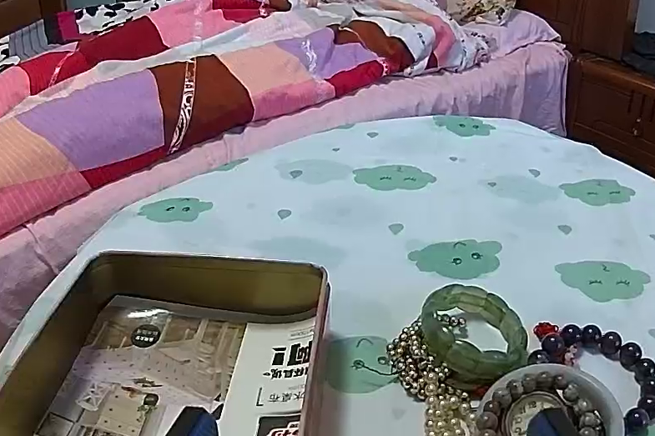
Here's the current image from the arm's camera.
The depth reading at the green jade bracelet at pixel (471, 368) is 26.0 cm.
